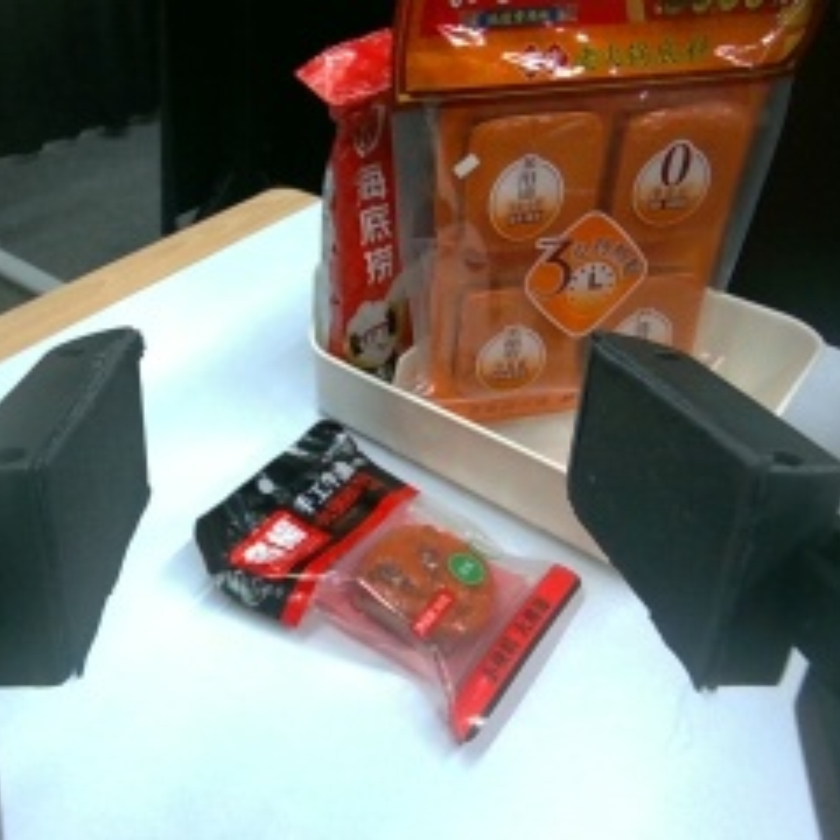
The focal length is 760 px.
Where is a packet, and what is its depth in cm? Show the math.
Location: (327, 544)
Endpoints: (243, 483), (524, 662)
Apparent size = sqrt((524 - 243)^2 + (662 - 483)^2) = 333 px
Physical size ≈ 15.2 cm
Depth = focal length * physical size / apparent size = 760 * 15.2 / 333 = 34.7 cm
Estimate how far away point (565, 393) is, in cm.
39.0
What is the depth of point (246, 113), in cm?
155.8
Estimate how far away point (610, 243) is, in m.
0.350
